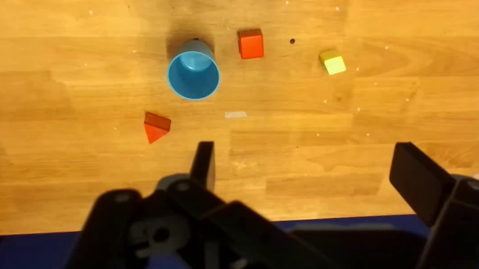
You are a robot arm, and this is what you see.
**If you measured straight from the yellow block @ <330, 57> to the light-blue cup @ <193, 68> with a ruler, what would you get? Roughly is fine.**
About 240 millimeters.

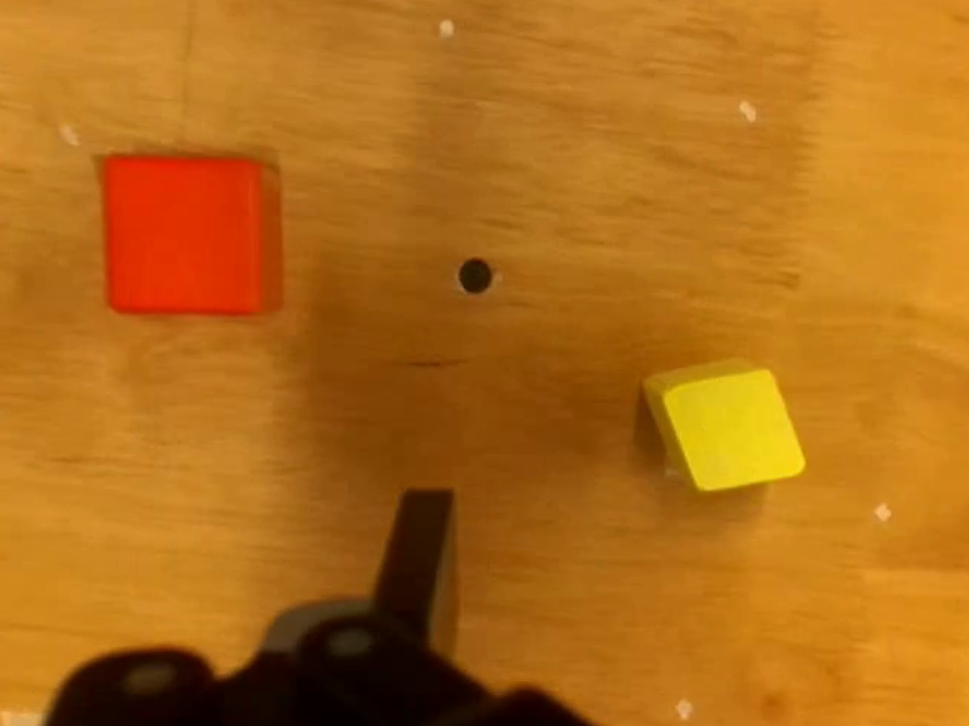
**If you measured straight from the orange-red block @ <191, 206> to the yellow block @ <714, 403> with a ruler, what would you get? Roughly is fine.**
About 147 millimeters.

